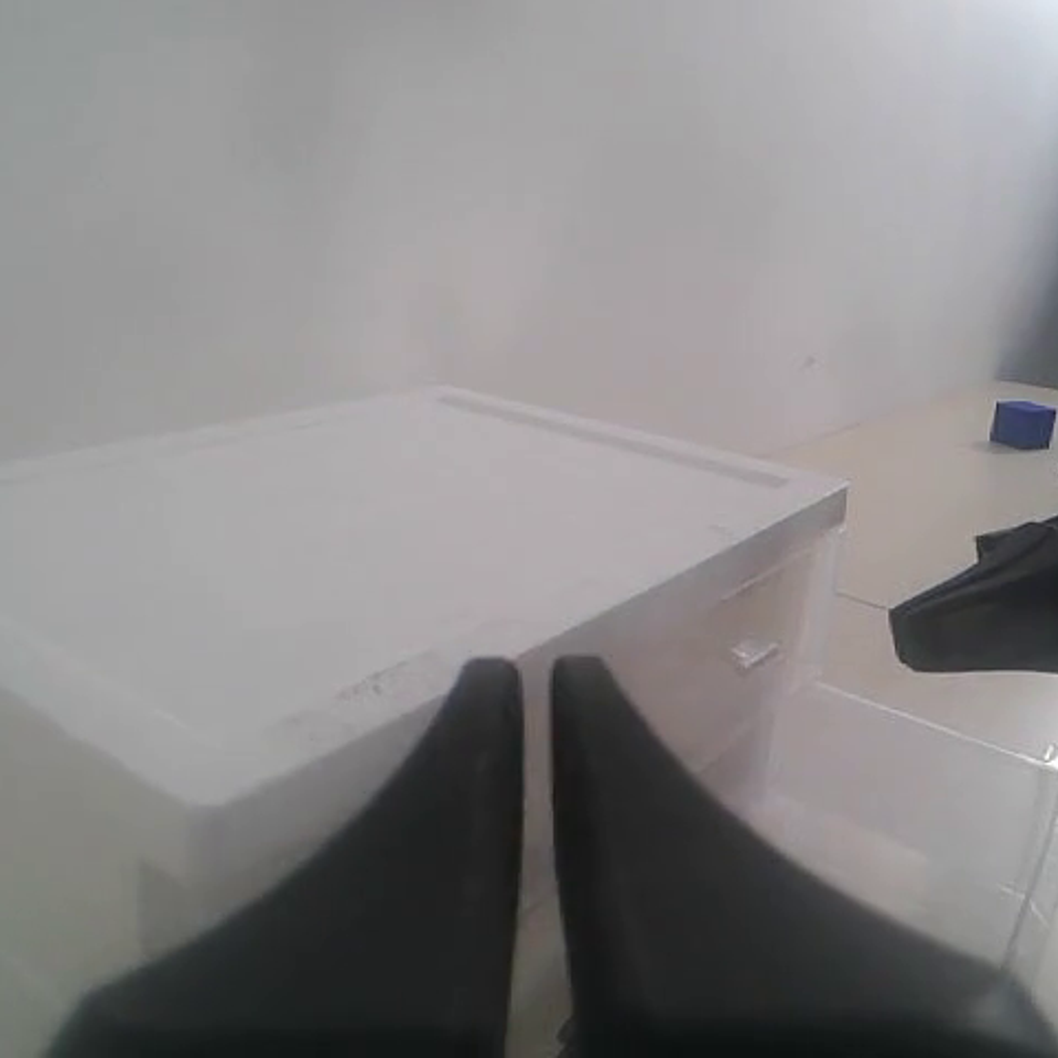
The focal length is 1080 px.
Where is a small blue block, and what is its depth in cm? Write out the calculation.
Position in the image: (1026, 422)
Endpoints: (993, 421), (1054, 430)
Apparent span = √((1054 − 993)² + (430 − 421)²) = 62 px
Physical span ≈ 7.9 cm
Distance = focal length × physical span ÷ apparent span = 1080 × 7.9 ÷ 62 = 137.6 cm
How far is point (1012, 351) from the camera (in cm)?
188.4
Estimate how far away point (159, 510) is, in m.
0.410
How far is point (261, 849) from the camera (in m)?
0.239
